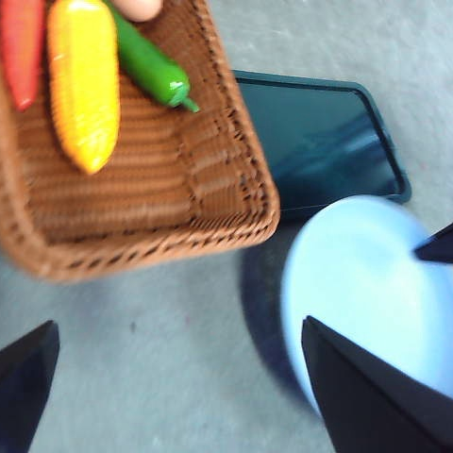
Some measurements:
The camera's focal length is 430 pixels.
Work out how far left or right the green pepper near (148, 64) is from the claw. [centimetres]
2.7 to the left
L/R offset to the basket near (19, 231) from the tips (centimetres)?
8.5 to the left
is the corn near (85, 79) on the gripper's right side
Nope
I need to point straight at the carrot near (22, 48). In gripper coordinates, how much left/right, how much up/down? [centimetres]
11.1 to the left, then 8.2 up
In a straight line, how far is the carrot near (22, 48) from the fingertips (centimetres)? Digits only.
25.6
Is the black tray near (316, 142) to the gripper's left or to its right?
right
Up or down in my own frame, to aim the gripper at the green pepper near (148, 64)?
up
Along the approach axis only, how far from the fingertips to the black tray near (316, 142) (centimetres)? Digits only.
36.9
